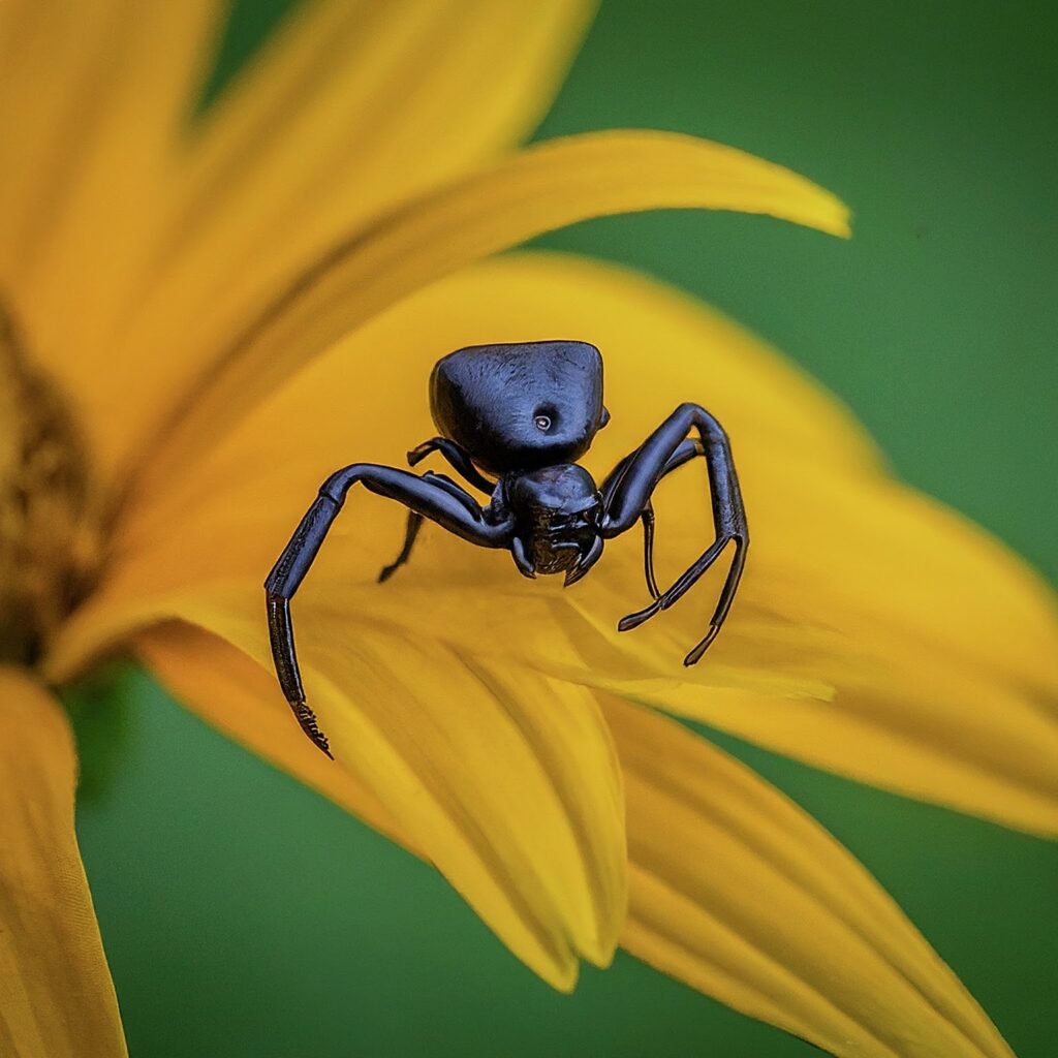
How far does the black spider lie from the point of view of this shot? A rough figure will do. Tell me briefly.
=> Roughly 5 centimetres.
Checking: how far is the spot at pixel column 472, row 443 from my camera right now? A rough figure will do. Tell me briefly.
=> 5 centimetres.
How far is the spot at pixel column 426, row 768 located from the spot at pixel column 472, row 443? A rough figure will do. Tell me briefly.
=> About 1 centimetre apart.
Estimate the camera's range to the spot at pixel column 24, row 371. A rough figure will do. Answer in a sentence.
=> It's roughly 6 centimetres from the lens.
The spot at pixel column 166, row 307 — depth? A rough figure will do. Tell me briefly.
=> Approximately 6 centimetres.
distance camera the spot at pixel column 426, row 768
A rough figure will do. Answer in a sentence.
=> That's 5 centimetres.
